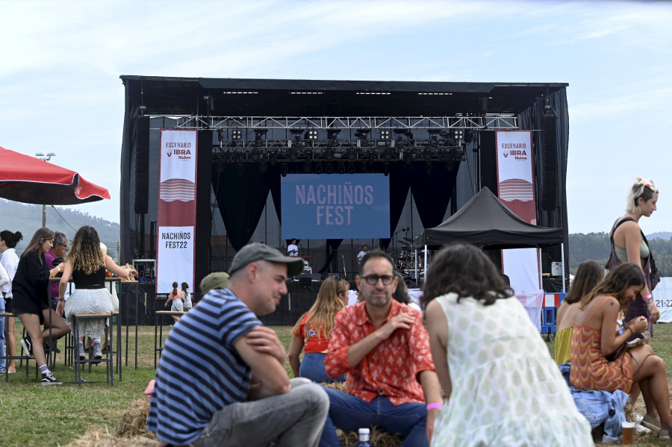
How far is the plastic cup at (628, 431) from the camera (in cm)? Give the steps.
Edges: (628, 421), (628, 445)
True span ≈ 13.9 cm
Span in pixels = 445 - 421 = 24 px
Focal length ≈ 720 px
Depth = focal length · true span / span in pixels = 720 · 13.9 / 24 = 417.0 cm
